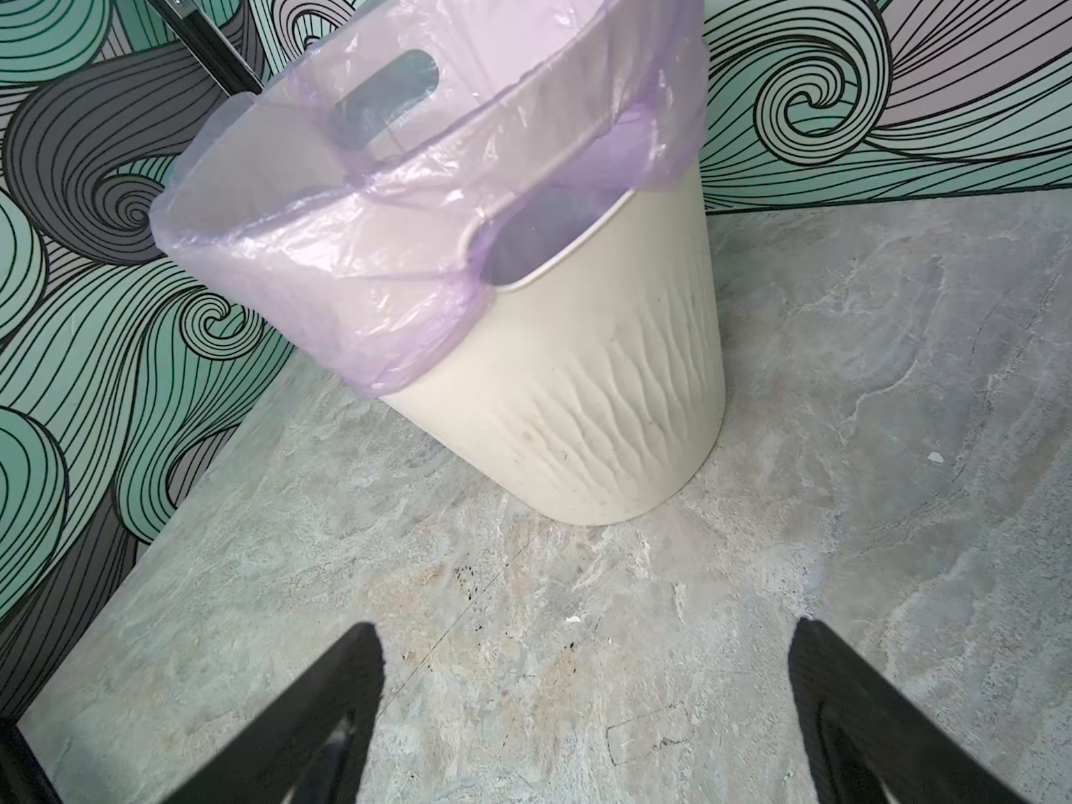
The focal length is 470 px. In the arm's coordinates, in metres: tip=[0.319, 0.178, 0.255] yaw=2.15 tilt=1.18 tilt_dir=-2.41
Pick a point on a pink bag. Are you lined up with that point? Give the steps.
Pink bag: at (402, 257)
Spot straight below the gripper: (727, 742)
Offset right in the image ≈ -0.048 m
Offset up in the image ≈ 0.103 m
Image right, in the arm's axes = (cos(yaw), sin(yaw)) = (cos(2.15), sin(2.15)) = (-0.547, 0.837)
Image up, in the arm's axes = (-sin(yaw), cos(yaw)) = (-0.837, -0.547)
Move = offset right × image right + offset up × image up = -0.048 × (-0.547, 0.837) + 0.103 × (-0.837, -0.547) = (-0.060, -0.097) m
Goal = tip + move = (0.319, 0.178) + (-0.060, -0.097) = (0.259, 0.081) m
Distance to move = √((-0.060)² + (-0.097)²) = 0.114 m
Lined up (within 0.02 m)? 0.114 ≥ 0.02, so no
